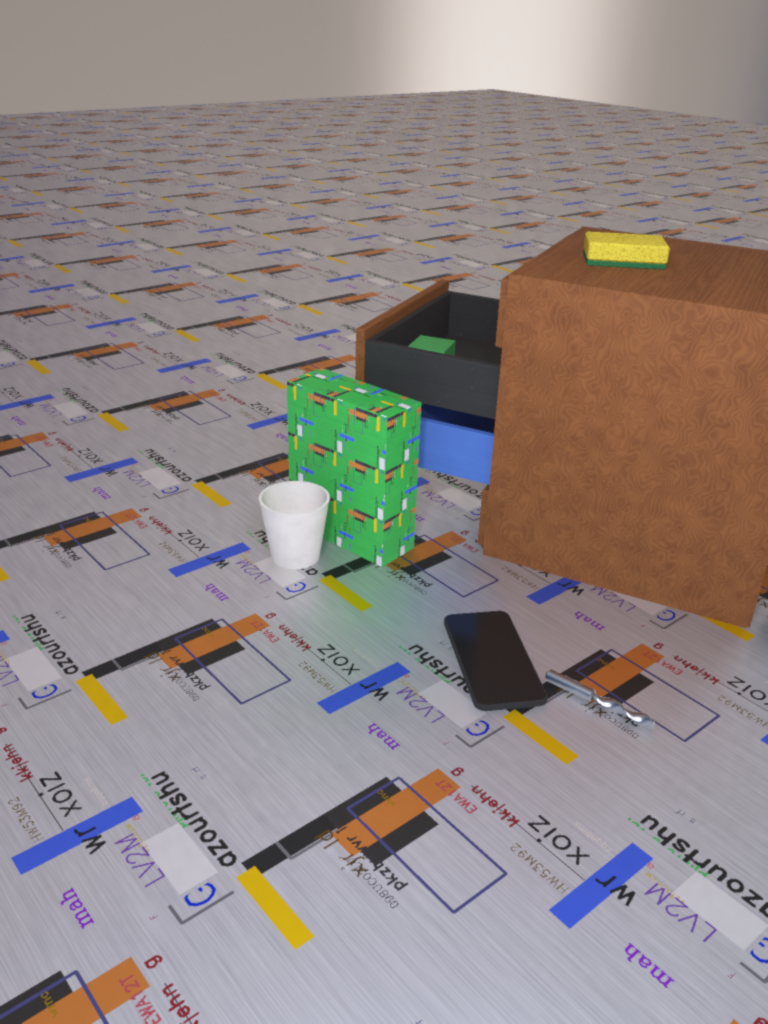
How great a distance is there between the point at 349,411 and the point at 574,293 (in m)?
0.284

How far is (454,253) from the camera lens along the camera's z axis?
2.508 metres

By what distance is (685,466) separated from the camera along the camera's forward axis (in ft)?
3.288

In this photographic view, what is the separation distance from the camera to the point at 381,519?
3.641 feet

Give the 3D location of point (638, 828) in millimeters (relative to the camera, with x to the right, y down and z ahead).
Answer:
(217, 270, 795)

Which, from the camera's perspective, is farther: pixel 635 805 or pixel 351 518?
pixel 351 518

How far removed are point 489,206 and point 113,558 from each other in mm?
2303

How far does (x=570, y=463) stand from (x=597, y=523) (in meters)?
0.079

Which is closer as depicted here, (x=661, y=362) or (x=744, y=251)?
(x=661, y=362)

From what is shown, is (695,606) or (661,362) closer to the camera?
(661,362)

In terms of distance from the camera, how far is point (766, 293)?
0.963 metres

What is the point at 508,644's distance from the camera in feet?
3.280

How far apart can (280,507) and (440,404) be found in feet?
0.769

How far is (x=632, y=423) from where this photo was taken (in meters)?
1.009

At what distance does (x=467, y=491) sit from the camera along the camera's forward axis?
4.330 feet

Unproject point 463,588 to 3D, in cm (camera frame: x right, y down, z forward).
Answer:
(9.4, 9.1, 110.6)

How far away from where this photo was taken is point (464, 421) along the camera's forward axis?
4.249ft

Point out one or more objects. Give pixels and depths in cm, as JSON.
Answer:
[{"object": "cup", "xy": [294, 529], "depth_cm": 109.3}, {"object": "phone", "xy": [494, 661], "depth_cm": 97.4}]
